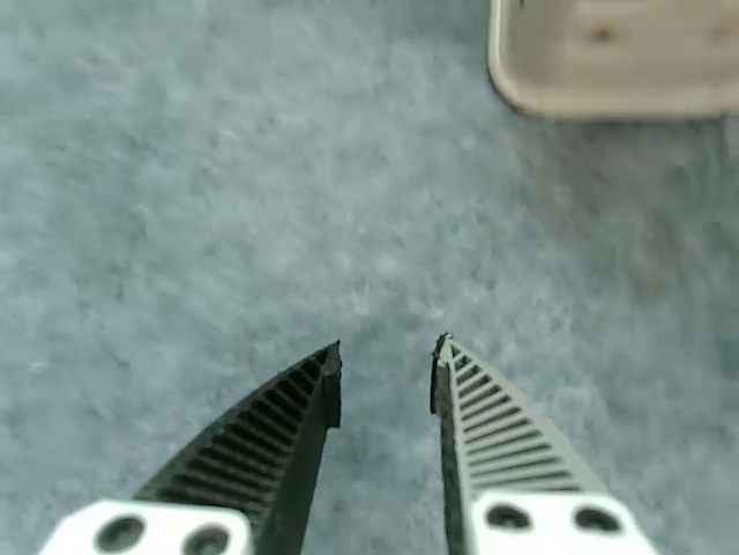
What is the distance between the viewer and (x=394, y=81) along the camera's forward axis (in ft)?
0.487

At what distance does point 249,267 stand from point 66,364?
0.197ft

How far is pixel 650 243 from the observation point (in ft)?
0.425

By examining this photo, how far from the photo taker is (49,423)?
0.147m

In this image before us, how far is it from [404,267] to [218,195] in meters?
0.058

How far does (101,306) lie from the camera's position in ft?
0.495

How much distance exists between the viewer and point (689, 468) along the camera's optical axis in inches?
4.72

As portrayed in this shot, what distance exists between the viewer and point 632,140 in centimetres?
13.5

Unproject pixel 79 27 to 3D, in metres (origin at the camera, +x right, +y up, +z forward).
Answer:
(-0.095, 0.082, 0.171)

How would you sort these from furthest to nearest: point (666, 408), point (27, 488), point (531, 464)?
point (27, 488) → point (666, 408) → point (531, 464)

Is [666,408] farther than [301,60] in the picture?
No

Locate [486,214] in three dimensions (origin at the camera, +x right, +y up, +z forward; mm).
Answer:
(31, 17, 137)

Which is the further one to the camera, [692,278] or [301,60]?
[301,60]

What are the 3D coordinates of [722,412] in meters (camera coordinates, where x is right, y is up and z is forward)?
(0.082, -0.031, 0.121)

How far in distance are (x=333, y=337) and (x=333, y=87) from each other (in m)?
0.072

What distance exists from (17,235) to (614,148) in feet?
0.571

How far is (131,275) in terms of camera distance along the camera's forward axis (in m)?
0.151

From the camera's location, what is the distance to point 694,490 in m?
0.119

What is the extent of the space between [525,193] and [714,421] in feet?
0.227

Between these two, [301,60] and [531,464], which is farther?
[301,60]

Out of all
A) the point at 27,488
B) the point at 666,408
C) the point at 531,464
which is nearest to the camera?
the point at 531,464

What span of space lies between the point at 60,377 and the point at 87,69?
0.096 metres

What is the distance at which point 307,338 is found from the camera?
0.455 feet
